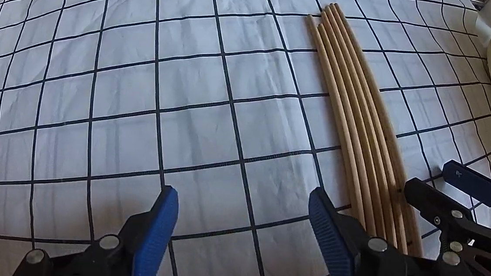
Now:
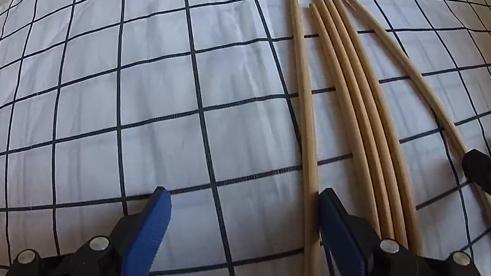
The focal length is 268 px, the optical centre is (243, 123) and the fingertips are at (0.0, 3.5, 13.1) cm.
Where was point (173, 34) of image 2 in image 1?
[205, 37]
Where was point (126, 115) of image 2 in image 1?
[165, 101]
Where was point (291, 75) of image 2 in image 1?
[302, 80]
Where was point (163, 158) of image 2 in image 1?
[198, 139]
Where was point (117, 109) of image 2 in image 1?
[156, 95]
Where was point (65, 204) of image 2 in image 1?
[101, 176]
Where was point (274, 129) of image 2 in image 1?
[290, 122]
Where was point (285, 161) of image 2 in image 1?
[298, 147]
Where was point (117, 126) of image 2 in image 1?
[156, 110]
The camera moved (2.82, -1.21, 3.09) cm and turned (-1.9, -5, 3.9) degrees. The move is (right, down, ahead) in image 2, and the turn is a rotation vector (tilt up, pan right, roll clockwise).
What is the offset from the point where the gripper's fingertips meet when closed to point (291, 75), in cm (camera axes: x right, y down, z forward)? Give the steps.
Match in image 1: (302, 80)
Lens distortion: small
Corrected for the turn = (302, 80) rotated by (1.9, 5, -3.9) degrees = (324, 65)
Parallax in x = 324 - 291 = 33 px
Pixels from centre = 324 - 243 = 81 px
Depth = (focal length · move right - pixels from centre · move ahead) / parallax = (268 · 2.82 - 81 · 3.09) / 33 = (755.76 - 250.29) / 33 = 505.47 / 33 = 15.3 cm
Right of the camera = (x - centre x) · depth / focal length = (291 - 243) · 15.3 / 268 = 2.7 cm
Down from the camera = (y - centre y) · depth / focal length = (75 - 123) · 15.3 / 268 = -2.7 cm
From the fingertips = (right, down, depth) - fingertips = (2.7, -2.7, 15.3) - (0.0, 3.5, 13.1) = (2.7, -6.2, 2.2) cm
Between the fingers? no
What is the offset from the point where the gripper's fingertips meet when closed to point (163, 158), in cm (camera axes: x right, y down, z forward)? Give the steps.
Match in image 1: (198, 139)
Lens distortion: small
Corrected for the turn = (198, 139) rotated by (1.9, 5, -3.9) degrees = (223, 132)
Parallax in x = 223 - 163 = 60 px
Pixels from centre = 223 - 243 = -20 px
Depth = (focal length · move right - pixels from centre · move ahead) / parallax = (268 · 2.82 - (-20) · 3.09) / 60 = (755.76 - (-61.8)) / 60 = 817.56 / 60 = 13.6 cm
Right of the camera ≈ -4.2 cm
Down from the camera ≈ 1.9 cm
From the fingertips = (right, down, depth) - fingertips = (-4.2, 1.9, 13.6) - (0.0, 3.5, 13.1) = (-4.2, -1.6, 0.5) cm
Between the fingers? maybe
